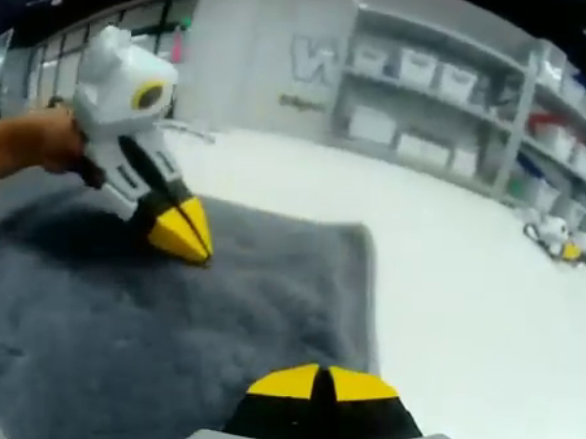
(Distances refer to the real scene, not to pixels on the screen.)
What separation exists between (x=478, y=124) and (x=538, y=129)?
2.176 ft

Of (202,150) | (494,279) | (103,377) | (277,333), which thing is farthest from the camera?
(202,150)

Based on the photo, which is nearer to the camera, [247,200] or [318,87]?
[247,200]

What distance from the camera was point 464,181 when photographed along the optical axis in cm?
199.0

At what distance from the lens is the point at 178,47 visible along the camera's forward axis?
89.30 inches

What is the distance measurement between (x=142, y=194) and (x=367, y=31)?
2715mm

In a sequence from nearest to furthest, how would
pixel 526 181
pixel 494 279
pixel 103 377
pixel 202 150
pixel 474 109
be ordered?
1. pixel 103 377
2. pixel 494 279
3. pixel 202 150
4. pixel 474 109
5. pixel 526 181

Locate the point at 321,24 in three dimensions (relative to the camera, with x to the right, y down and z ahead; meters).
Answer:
(0.236, -1.952, 2.227)

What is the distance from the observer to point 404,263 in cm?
28.2

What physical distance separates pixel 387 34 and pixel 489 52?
948 millimetres

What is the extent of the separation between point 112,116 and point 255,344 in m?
0.182

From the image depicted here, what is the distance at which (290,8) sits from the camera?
221.4 cm

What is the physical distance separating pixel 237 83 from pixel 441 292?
2.709 metres

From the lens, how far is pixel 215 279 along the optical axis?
0.196 meters

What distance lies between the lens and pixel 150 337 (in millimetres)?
135

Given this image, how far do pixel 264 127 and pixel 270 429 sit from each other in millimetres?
2856

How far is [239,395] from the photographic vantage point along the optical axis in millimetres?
115

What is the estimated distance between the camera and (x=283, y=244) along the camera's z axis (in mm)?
260

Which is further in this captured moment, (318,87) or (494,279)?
(318,87)

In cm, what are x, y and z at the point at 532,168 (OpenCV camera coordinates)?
(258.2, -63.9, 214.2)

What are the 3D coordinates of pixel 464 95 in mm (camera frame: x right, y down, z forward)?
(1267, -980, 1647)

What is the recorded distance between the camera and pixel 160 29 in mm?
2933

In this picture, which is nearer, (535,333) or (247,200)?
(535,333)
